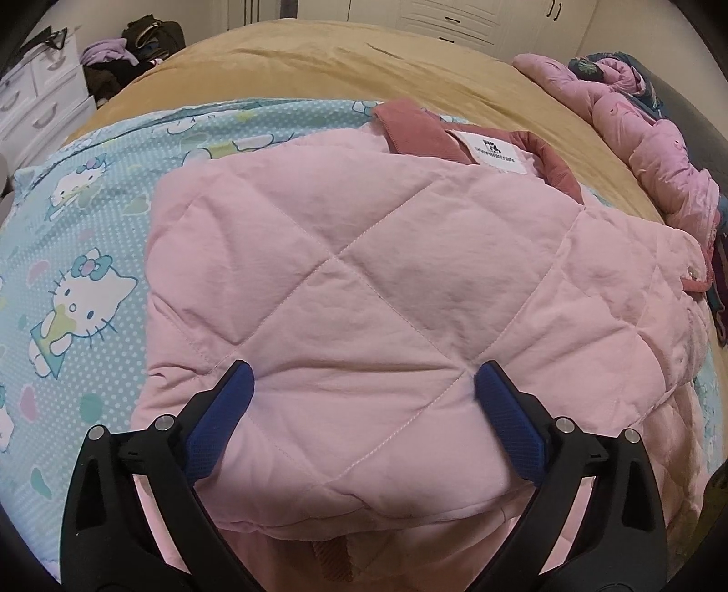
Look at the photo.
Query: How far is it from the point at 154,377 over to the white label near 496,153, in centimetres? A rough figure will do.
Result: 32 cm
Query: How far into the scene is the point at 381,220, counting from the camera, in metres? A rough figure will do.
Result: 0.12 m
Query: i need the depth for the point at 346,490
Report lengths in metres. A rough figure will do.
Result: 0.08 m
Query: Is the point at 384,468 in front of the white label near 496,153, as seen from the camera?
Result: yes
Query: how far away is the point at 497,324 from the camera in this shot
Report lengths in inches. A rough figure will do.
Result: 4 in
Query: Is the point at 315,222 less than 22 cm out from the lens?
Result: yes
